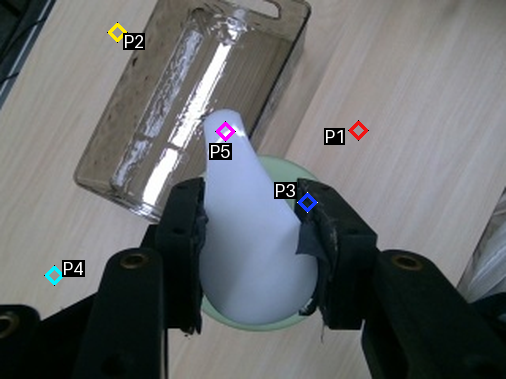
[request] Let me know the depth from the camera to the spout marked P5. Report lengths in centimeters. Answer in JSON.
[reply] {"estimate_cm": 13.6}
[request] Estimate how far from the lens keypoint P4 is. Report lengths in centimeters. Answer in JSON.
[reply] {"estimate_cm": 41.4}
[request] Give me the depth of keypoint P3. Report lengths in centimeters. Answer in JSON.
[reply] {"estimate_cm": 10.9}
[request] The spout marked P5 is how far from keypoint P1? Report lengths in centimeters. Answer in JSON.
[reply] {"estimate_cm": 29.6}
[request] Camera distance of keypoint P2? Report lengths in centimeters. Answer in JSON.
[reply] {"estimate_cm": 43.5}
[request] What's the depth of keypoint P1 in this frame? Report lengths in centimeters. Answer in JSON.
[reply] {"estimate_cm": 39.9}
